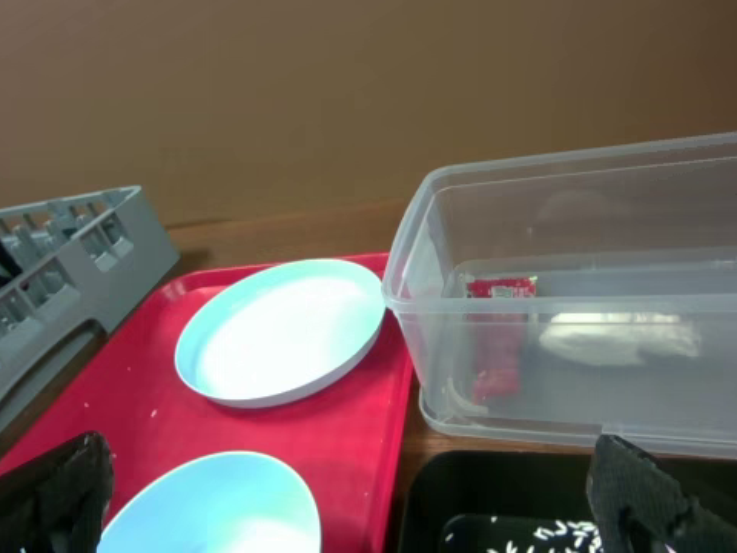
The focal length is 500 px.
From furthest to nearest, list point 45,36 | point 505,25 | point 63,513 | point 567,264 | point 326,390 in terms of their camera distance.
point 45,36
point 505,25
point 567,264
point 326,390
point 63,513

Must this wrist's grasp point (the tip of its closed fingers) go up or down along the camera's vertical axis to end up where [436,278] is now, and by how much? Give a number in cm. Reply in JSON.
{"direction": "up", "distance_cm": 3.3}

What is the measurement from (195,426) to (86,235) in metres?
0.255

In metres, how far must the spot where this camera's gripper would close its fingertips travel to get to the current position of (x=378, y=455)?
0.222

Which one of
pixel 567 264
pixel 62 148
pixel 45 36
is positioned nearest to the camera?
pixel 567 264

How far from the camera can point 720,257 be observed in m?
0.375

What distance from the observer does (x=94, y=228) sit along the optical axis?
0.499 metres

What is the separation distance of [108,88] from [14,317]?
34.2 cm

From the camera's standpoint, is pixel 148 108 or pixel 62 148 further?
pixel 62 148

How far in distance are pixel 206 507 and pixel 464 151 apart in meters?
0.456

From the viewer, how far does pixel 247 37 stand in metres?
0.552

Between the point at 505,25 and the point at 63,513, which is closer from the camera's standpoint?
the point at 63,513

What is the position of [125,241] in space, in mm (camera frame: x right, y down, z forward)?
(-266, -38, 532)

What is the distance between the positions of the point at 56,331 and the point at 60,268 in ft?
0.195

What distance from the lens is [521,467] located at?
0.785 feet

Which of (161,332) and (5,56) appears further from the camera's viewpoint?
(5,56)

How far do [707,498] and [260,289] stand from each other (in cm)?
44.0

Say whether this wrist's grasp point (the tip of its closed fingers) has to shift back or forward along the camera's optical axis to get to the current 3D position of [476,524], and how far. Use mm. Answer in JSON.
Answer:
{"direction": "forward", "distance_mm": 157}

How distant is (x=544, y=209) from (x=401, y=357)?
6.20 inches

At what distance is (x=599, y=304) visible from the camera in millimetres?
223

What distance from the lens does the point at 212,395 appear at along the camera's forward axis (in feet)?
1.177

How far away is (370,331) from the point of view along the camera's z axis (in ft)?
1.263

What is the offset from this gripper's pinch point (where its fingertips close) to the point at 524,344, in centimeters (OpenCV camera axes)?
(8.2, 0.0, 15.9)

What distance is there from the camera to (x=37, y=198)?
2.436 feet

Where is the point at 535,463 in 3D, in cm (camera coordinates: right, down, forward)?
(7.8, 8.8, 23.7)

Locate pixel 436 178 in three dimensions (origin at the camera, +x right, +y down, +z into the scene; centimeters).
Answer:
(5.2, -7.4, 38.2)

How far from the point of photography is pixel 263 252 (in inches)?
22.87
